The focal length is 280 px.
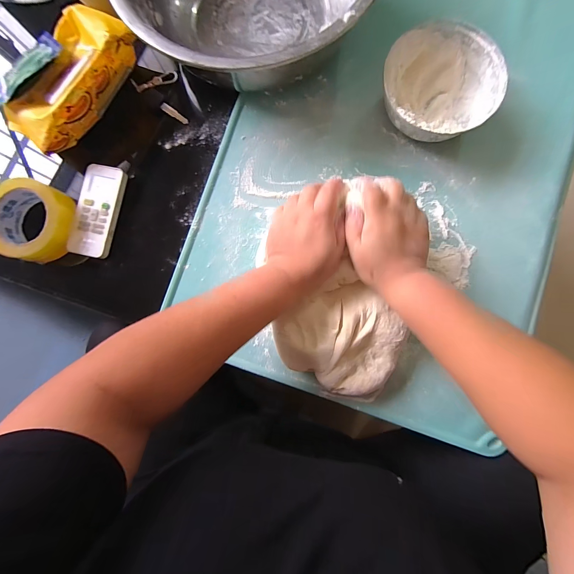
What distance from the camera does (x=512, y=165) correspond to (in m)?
0.383

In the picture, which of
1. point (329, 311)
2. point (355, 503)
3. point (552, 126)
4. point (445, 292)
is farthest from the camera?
point (552, 126)

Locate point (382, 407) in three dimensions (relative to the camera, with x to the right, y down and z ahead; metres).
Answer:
(0.128, 0.161, 0.373)

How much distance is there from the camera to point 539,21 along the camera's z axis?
0.400m

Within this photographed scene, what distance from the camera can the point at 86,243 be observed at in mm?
393

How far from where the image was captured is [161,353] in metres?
0.228

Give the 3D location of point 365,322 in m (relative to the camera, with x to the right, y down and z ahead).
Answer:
(0.093, 0.042, 0.331)

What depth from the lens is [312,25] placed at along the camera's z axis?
0.414 meters

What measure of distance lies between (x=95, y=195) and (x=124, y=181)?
46 millimetres

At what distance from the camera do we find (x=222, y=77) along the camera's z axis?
379 millimetres

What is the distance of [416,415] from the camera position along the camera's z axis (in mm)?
369

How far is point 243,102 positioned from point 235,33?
4.47 inches

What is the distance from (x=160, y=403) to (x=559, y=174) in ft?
1.821

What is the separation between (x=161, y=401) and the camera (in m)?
0.235

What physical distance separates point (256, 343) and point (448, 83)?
1.472 ft

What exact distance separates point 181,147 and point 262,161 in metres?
0.125

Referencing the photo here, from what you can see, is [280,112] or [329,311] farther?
[280,112]

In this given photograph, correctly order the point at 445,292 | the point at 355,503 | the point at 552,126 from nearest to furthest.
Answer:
the point at 355,503, the point at 445,292, the point at 552,126

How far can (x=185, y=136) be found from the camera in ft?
1.365

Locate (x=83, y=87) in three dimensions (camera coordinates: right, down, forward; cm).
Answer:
(-26.6, -26.1, 36.6)

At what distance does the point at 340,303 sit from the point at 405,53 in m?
0.330

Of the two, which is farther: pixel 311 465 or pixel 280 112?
pixel 280 112
